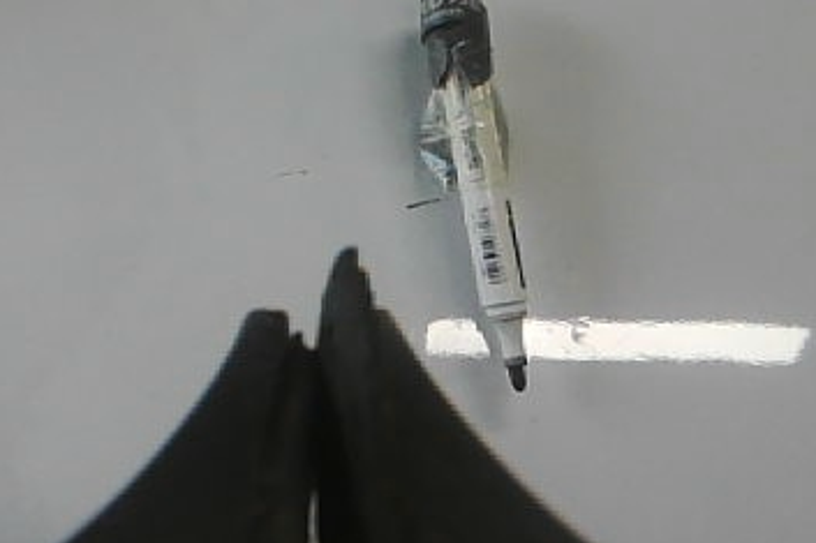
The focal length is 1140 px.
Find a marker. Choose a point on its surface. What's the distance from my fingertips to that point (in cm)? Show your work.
Where the fingertips would meet: pixel (318, 459), depth ~ 11.6 cm
Marker: pixel (451, 15), depth ~ 36.0 cm
Ahead = object depth - fingertip depth = 36.0 - 11.6 = 24.4 cm
Right of the fingertips ~ 4.1 cm
Down from the fingertips ~ -7.1 cm
Distance = sqrt(ahead**2 + right**2 + down**2) = sqrt(24.4**2 + 4.1**2 + (-7.1)**2) = 25.7 cm
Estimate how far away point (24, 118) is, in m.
0.383
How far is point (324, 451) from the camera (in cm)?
10.5
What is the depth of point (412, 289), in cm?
37.1
